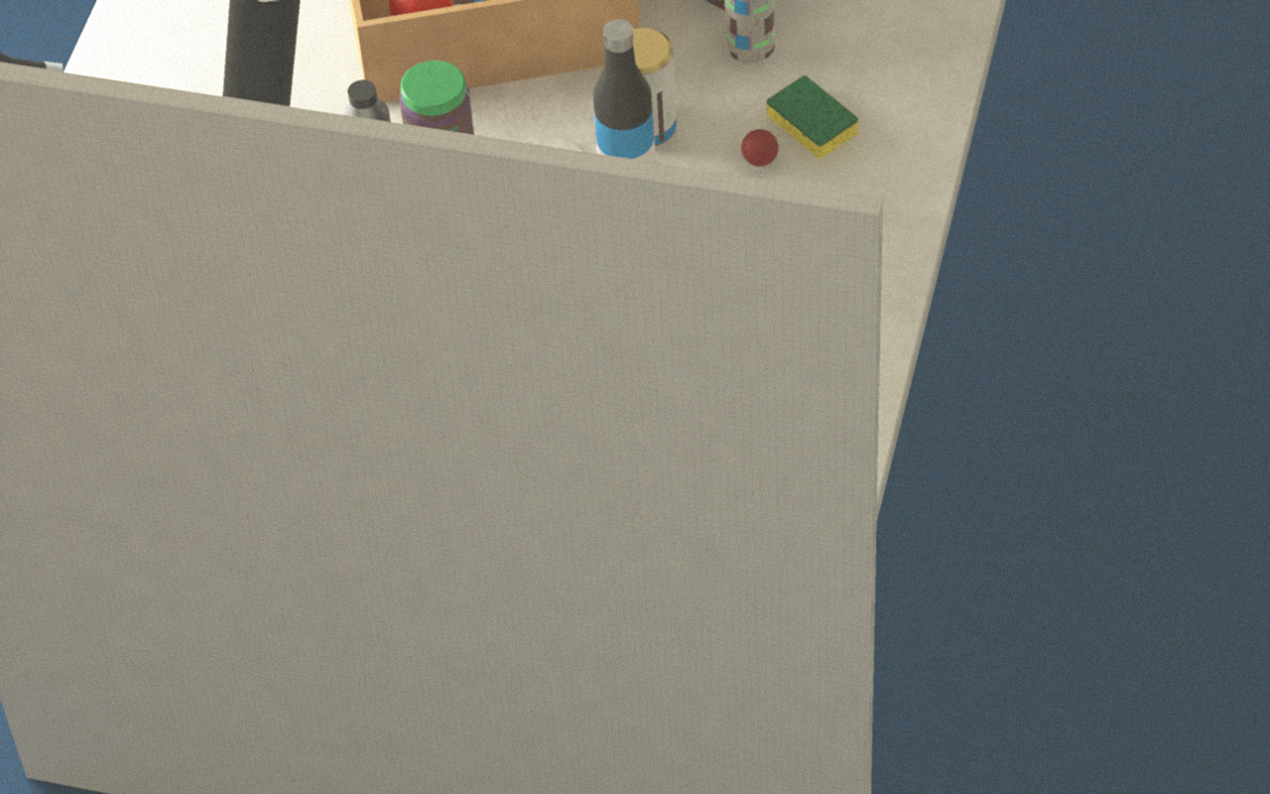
Camera distance of point (825,789)? [m] Return JSON.
=> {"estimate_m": 3.7}
Does point (438,598) fall at a range of less than 7 m from the camera? Return JSON.
=> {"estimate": true}
Distance from camera to the sponge at (812,116): does it exceed 9.2 m? Return JSON.
=> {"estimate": false}
Is the camera more than 7 m away from the ball at (759,147)? Return JSON.
=> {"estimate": false}
Depth estimate for the bottle at (623,99), please. [m] Return JSON.
=> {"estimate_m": 3.6}
Hey, which is nearer the camera, point (365,77) or point (1237,136)? Return JSON.
=> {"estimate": "point (365,77)"}
Can you tell how far point (619,53) is from the camera? [m] Return JSON.
=> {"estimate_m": 3.5}
